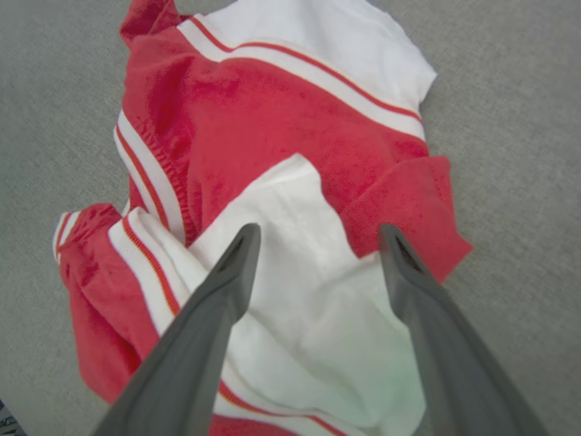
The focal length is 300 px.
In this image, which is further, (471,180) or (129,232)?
(471,180)

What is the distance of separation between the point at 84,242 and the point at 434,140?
0.180 m

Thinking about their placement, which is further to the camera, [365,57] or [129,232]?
[365,57]

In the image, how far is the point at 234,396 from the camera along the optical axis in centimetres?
10.1

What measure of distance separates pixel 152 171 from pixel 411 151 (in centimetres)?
12.8

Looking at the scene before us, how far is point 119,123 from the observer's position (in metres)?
0.155

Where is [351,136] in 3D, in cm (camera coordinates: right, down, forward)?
(2.7, -3.6, 12.7)

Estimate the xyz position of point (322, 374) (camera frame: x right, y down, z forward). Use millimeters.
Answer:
(11, 56, 104)

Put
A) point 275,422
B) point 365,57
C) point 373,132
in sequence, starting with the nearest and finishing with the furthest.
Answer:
point 275,422, point 373,132, point 365,57

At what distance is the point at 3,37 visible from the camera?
0.238 m

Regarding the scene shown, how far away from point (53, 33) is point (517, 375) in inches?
14.54

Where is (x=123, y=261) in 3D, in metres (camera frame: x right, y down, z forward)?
(-0.067, 0.017, 0.123)

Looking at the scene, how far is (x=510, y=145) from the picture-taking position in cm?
15.1

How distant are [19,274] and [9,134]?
0.099 meters

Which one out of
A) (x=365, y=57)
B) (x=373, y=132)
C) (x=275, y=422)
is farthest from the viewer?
(x=365, y=57)

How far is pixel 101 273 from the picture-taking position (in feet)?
0.408

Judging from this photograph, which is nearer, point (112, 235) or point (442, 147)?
point (112, 235)

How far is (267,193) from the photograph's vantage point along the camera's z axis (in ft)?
0.363

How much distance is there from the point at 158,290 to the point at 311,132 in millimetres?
89

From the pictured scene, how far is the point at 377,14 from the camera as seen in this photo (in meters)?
0.170

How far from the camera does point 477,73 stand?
165mm

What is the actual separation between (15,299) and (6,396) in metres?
0.059

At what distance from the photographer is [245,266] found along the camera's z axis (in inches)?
3.51
